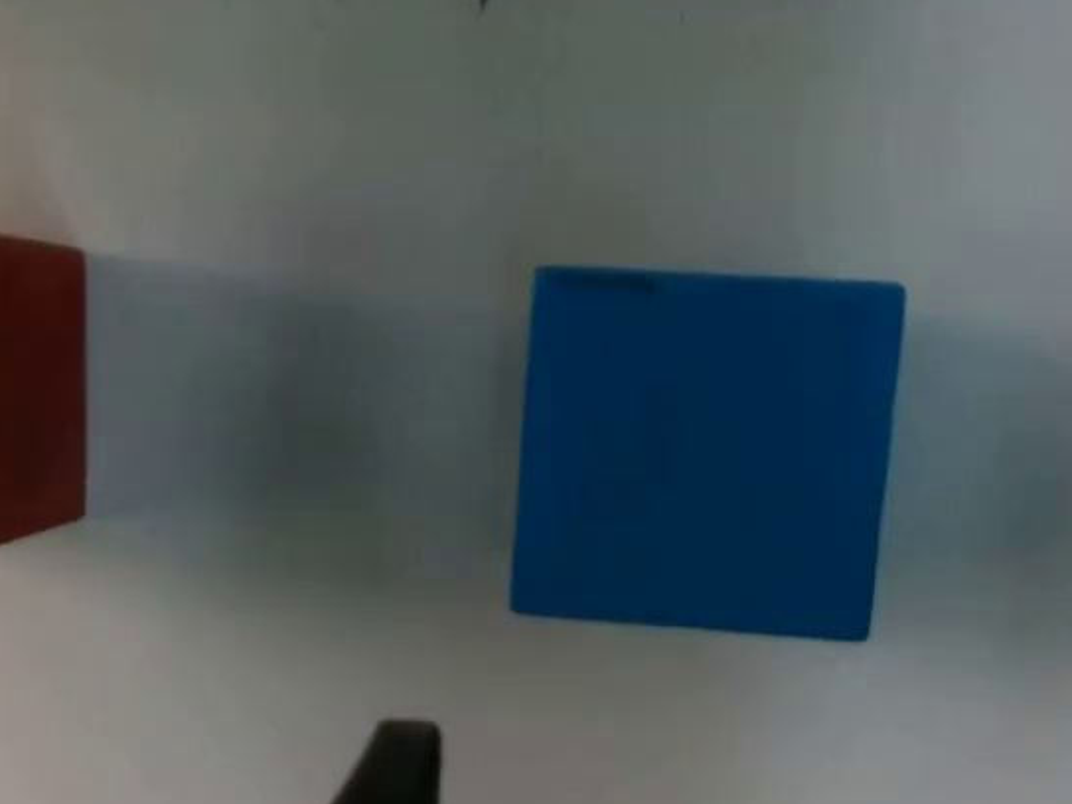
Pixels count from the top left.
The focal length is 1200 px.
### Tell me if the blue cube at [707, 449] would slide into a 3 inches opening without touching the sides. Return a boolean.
true

